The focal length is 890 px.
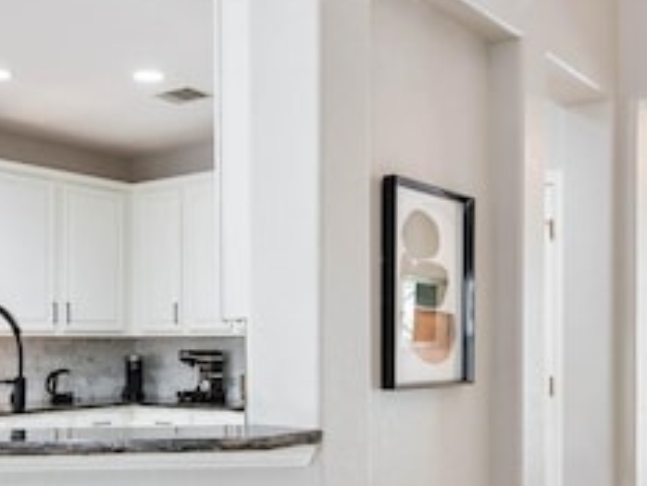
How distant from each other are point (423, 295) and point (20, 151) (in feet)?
13.2

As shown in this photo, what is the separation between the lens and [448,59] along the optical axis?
123 inches

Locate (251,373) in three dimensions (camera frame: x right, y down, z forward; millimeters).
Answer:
(-195, 350, 2326)

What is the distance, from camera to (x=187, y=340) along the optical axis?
6366mm

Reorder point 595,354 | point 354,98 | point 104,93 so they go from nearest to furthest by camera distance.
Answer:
point 354,98 < point 595,354 < point 104,93

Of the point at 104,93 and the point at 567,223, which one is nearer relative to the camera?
the point at 567,223

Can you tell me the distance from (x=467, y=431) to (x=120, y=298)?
363cm

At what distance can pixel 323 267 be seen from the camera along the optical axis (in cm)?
225

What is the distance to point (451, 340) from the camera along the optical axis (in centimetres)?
296

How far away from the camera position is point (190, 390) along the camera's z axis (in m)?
6.27

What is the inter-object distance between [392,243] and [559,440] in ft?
6.37

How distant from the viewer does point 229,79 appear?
2.79 m

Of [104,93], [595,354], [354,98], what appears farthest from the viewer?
[104,93]

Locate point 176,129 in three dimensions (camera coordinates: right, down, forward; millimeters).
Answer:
(-984, -731, 5952)

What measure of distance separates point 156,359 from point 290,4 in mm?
4553

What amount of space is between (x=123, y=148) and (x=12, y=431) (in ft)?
15.0

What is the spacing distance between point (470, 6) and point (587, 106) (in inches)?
52.5

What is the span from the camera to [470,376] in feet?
9.94

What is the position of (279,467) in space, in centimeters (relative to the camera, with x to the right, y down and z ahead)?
(-11, 56, 213)

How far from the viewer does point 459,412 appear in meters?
3.05

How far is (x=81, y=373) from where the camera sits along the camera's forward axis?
622 cm

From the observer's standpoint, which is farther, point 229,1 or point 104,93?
point 104,93
